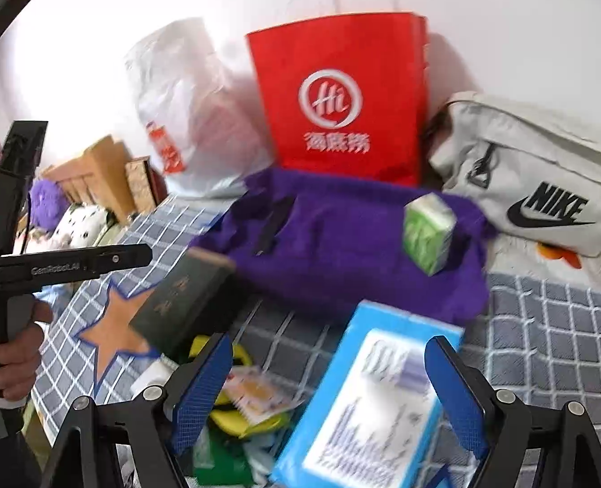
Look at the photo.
If you measured from the camera, would pixel [169, 146] or the blue tissue pack at pixel [366, 411] be closer?
the blue tissue pack at pixel [366, 411]
If you measured from the camera, would pixel [182, 231] or pixel [400, 90] be closer?
pixel [400, 90]
If you measured from the camera, would pixel [465, 355] or pixel [294, 131] be closer?
pixel [465, 355]
